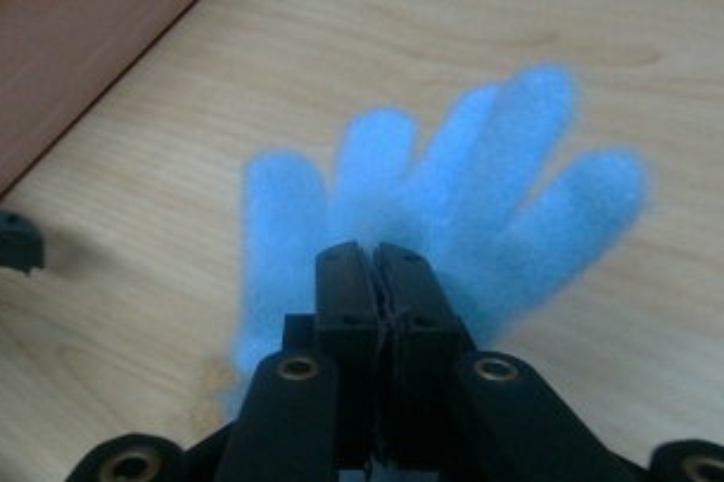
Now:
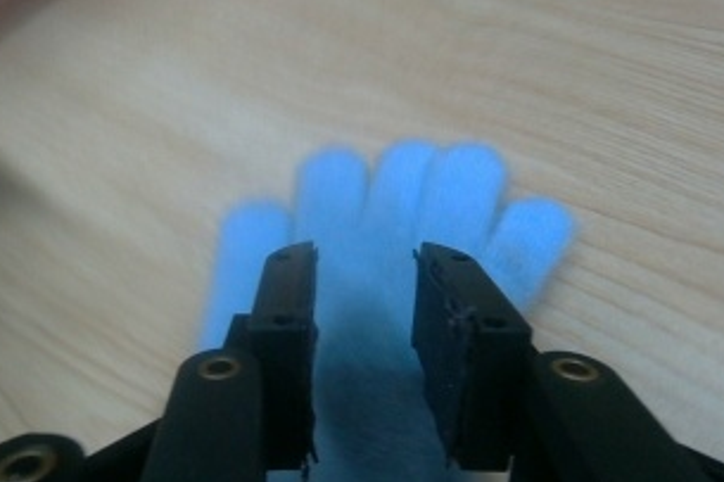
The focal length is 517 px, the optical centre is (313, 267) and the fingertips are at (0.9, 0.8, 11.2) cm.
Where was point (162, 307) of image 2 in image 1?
[211, 333]
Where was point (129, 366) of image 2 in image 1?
[194, 379]
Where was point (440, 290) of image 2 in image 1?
[383, 290]
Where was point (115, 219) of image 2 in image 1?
[167, 271]
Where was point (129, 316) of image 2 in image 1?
[187, 342]
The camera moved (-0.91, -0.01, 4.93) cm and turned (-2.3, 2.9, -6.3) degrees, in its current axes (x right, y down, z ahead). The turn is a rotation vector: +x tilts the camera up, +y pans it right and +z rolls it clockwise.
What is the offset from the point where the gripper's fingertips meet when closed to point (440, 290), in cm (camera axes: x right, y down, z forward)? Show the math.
In image 1: (383, 290)
Lens distortion: small
With the camera's turn undone = (383, 290) rotated by (2.3, -2.9, 6.3) degrees = (355, 275)
Disparity in x = 355 - 440 = -85 px
Pixels from centre = 355 - 313 = 42 px
Depth = (focal length * move right - pixels from centre * move ahead) / disparity = (517 * (-0.91) - 42 * 4.93) / (-85) = (-470.47 - 207.06) / (-85) = -677.53 / (-85) = 8.0 cm
Right of the camera = (x - centre x) * depth / focal length = (440 - 313) * 8.0 / 517 = 2.0 cm
Down from the camera = (y - centre y) * depth / focal length = (290 - 267) * 8.0 / 517 = 0.4 cm
From the fingertips = (right, down, depth) - fingertips = (2.0, 0.4, 8.0) - (0.9, 0.8, 11.2) = (1.1, -0.4, -3.2) cm
Between the fingers? maybe
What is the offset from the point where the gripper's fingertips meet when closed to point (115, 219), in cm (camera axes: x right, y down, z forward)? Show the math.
In image 1: (167, 271)
Lens distortion: small
With the camera's turn undone = (167, 271) rotated by (2.3, -2.9, 6.3) degrees = (140, 232)
Disparity in x = 140 - 115 = 25 px
Pixels from centre = 140 - 313 = -173 px
Depth = (focal length * move right - pixels from centre * move ahead) / disparity = (517 * (-0.91) - (-173) * 4.93) / 25 = (-470.47 - (-852.89)) / 25 = 382.42 / 25 = 15.3 cm
Right of the camera = (x - centre x) * depth / focal length = (115 - 313) * 15.3 / 517 = -5.9 cm
Down from the camera = (y - centre y) * depth / focal length = (219 - 267) * 15.3 / 517 = -1.4 cm
From the fingertips = (right, down, depth) - fingertips = (-5.9, -1.4, 15.3) - (0.9, 0.8, 11.2) = (-6.8, -2.2, 4.1) cm
Between the fingers? no
